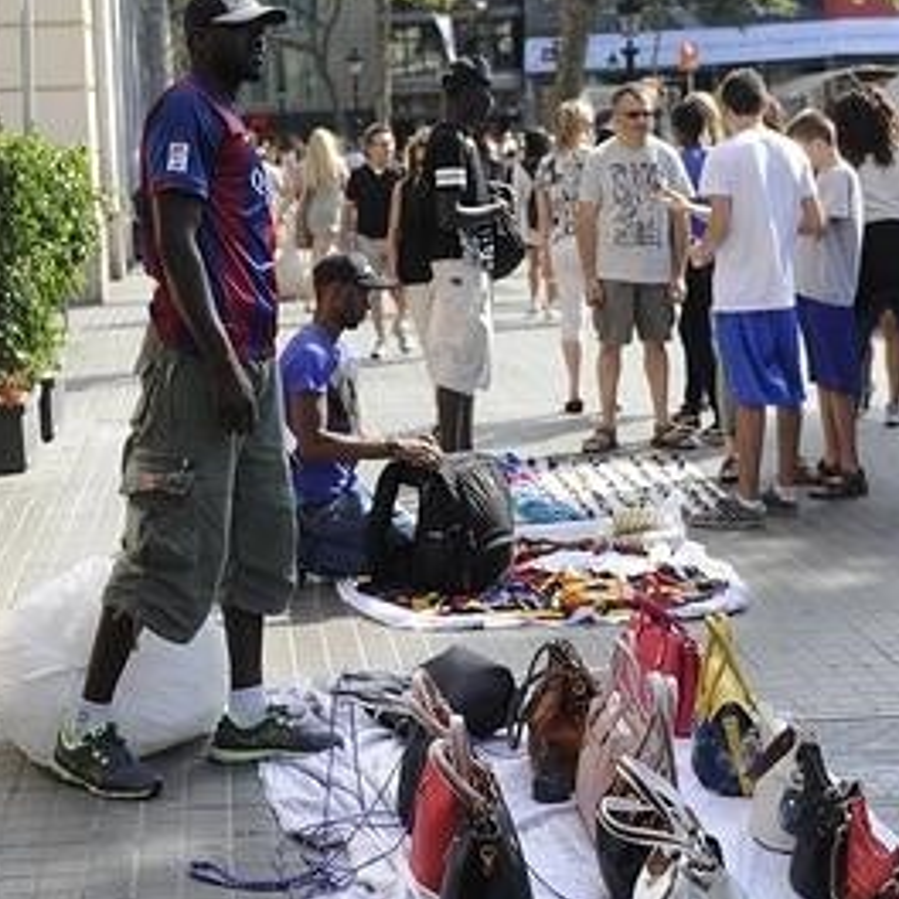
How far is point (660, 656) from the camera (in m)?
6.102
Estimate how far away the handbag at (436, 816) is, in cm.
467.2
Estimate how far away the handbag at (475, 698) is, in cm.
609.8
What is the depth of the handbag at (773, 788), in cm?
510.5
